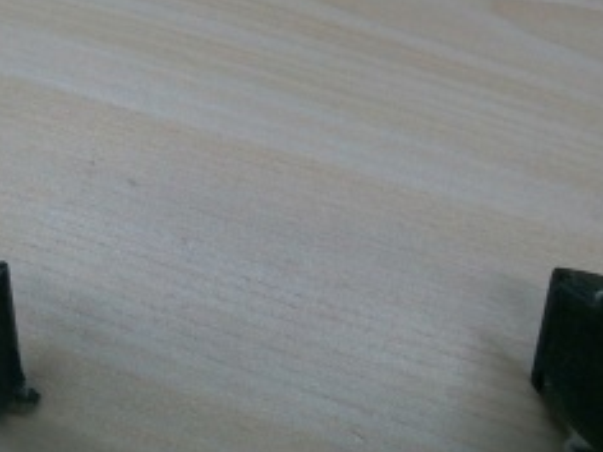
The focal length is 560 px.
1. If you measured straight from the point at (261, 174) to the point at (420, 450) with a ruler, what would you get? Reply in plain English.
Straight-line distance, the point at (261, 174) to the point at (420, 450): 2.4 in.
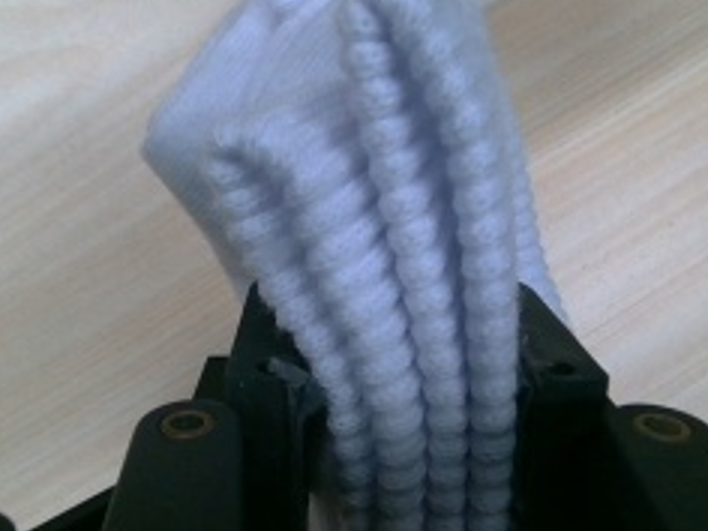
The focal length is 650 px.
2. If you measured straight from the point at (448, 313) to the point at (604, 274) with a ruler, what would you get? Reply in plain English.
Straight-line distance, the point at (448, 313) to the point at (604, 274): 6.5 in.
